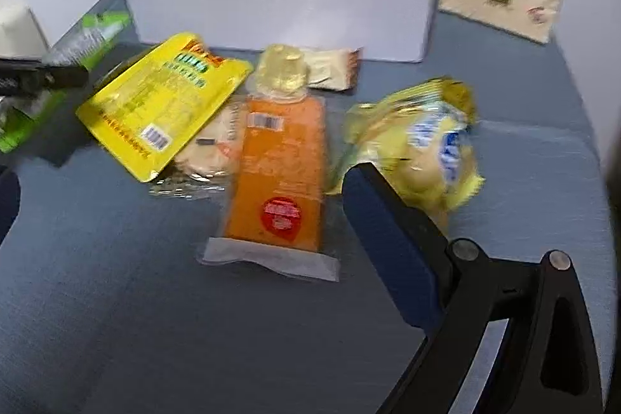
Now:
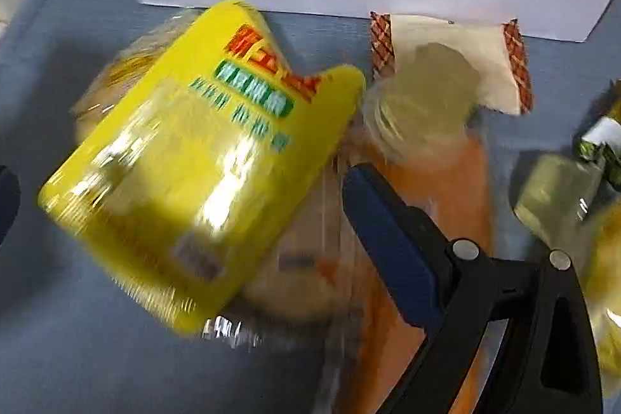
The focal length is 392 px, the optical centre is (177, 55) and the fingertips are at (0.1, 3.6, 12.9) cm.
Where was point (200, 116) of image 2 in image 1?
[164, 75]
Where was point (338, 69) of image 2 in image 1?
[239, 60]
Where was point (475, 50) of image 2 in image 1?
[322, 58]
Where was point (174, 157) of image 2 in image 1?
[148, 92]
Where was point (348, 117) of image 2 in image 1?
[240, 79]
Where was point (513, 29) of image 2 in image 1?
[358, 53]
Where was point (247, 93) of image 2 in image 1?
[187, 62]
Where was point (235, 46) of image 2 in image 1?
[186, 47]
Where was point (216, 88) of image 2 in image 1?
[174, 63]
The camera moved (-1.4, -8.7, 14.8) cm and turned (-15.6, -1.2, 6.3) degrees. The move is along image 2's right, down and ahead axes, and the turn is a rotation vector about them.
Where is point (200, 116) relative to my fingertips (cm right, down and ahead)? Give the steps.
Match in image 1: (164, 75)
Lens distortion: small
Corrected for the turn = (164, 75) rotated by (15.6, 1.2, -6.3) degrees = (168, -32)
Disparity in y = -32 − 116 = -148 px
Pixels from centre = -32 − 55 = -87 px
Depth = (focal length × move down − pixels from centre × move ahead) / disparity = (392 × (-8.7) − (-87) × 14.8) / (-148) = (-3410.4 − (-1287.6)) / (-148) = -2122.8 / (-148) = 14.3 cm
Right of the camera = (x − centre x) × depth / focal length = (200 − 177) × 14.3 / 392 = 0.8 cm
Down from the camera = (y − centre y) × depth / focal length = (116 − 55) × 14.3 / 392 = 2.2 cm
From the fingertips = (right, down, depth) − fingertips = (0.8, 2.2, 14.3) − (0.1, 3.6, 12.9) = (0.7, -1.4, 1.4) cm
Between the fingers? no
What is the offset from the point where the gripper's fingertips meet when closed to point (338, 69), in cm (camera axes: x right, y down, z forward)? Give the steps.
Match in image 1: (239, 60)
Lens distortion: small
Corrected for the turn = (239, 60) rotated by (15.6, 1.2, -6.3) degrees = (244, -57)
Disparity in y = -57 − 69 = -126 px
Pixels from centre = -57 − 55 = -112 px
Depth = (focal length × move down − pixels from centre × move ahead) / disparity = (392 × (-8.7) − (-112) × 14.8) / (-126) = (-3410.4 − (-1657.6)) / (-126) = -1752.8 / (-126) = 13.9 cm
Right of the camera ≈ 6.1 cm
Down from the camera ≈ 0.5 cm
From the fingertips = (right, down, depth) − fingertips = (6.1, 0.5, 13.9) − (0.1, 3.6, 12.9) = (6.0, -3.1, 1.0) cm
Between the fingers? no
